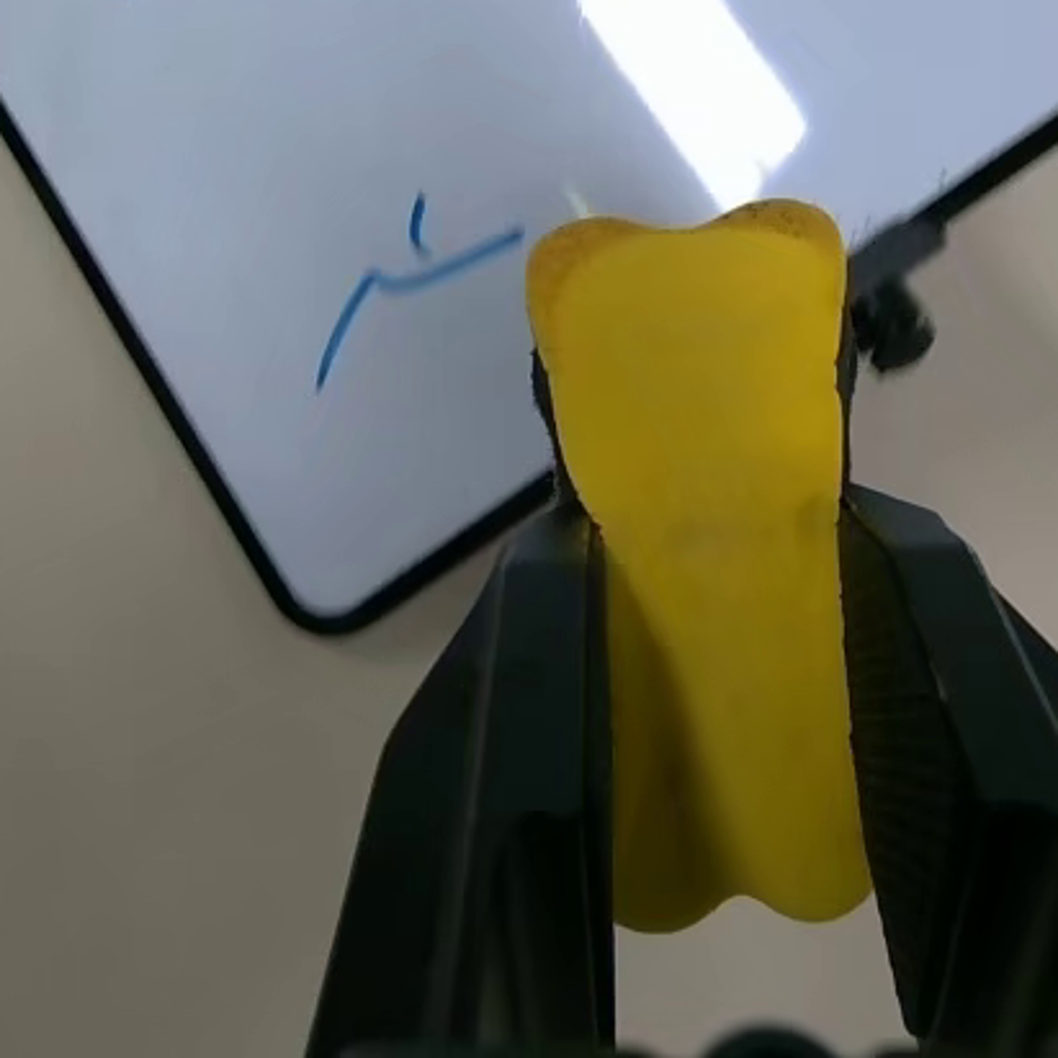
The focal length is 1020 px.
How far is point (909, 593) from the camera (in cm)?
7.4
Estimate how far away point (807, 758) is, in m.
0.09
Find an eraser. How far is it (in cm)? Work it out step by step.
Pixel: (711, 572)
Endpoints: (683, 227), (727, 900)
Size in the image = sqrt((727 - 683)^2 + (900 - 227)^2) = 674 px
Actual size ≈ 6.1 cm
Distance from the camera = focal length * actual size / size in the image = 1020 * 6.1 / 674 = 9.2 cm
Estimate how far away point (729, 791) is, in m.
0.09
